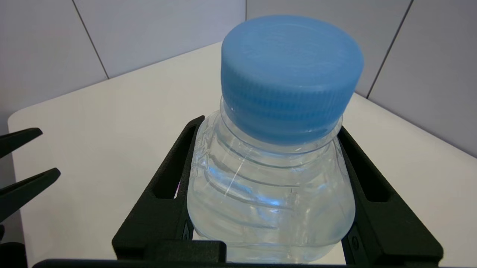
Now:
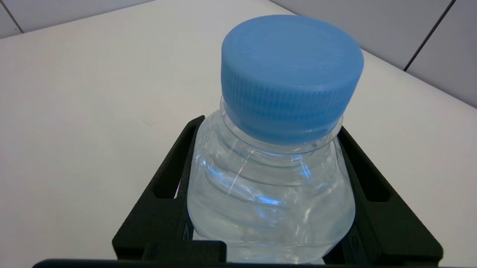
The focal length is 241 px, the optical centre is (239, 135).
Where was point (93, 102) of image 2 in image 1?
[157, 128]
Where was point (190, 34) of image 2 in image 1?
[217, 78]
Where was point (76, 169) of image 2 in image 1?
[153, 168]
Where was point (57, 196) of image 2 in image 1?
[145, 183]
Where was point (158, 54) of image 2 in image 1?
[195, 95]
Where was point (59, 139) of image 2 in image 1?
[140, 151]
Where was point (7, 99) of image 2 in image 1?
[106, 127]
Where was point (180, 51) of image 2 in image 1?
[211, 91]
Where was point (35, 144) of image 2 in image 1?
[127, 154]
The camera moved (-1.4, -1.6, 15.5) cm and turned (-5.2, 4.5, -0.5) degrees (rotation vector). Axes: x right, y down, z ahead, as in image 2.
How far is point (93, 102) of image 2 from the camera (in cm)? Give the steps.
In image 1: (157, 128)
Lens distortion: small
With the camera's turn undone = (157, 128) rotated by (5.2, -4.5, 0.5) degrees = (135, 105)
Disparity in x = 135 - 93 = 42 px
Pixels from centre = 135 - 239 = -104 px
Depth = (focal length × move right - pixels from centre × move ahead) / disparity = (241 × (-1.4) - (-104) × 15.5) / 42 = (-337.4 - (-1612)) / 42 = 1274.6 / 42 = 30.3 cm
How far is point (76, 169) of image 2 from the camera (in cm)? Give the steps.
In image 1: (153, 168)
Lens distortion: small
With the camera's turn undone = (153, 168) rotated by (5.2, -4.5, 0.5) degrees = (132, 146)
Disparity in x = 132 - 76 = 56 px
Pixels from centre = 132 - 239 = -107 px
Depth = (focal length × move right - pixels from centre × move ahead) / disparity = (241 × (-1.4) - (-107) × 15.5) / 56 = (-337.4 - (-1658.5)) / 56 = 1321.1 / 56 = 23.6 cm
